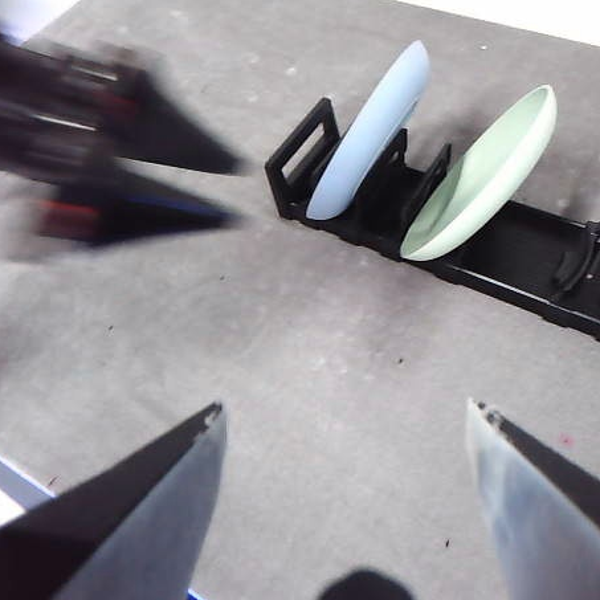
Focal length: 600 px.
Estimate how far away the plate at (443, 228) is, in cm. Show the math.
Physical span ≈ 17.1 cm
Opposite edges: (410, 259), (556, 101)
Span in the image = √((556 − 410)² + (259 − 101)²) = 215 px
Depth = focal length × physical span / span in the image = 600 × 17.1 / 215 = 47.7 cm
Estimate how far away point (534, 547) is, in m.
0.101
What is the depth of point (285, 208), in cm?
65.5
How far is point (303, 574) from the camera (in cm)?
47.0
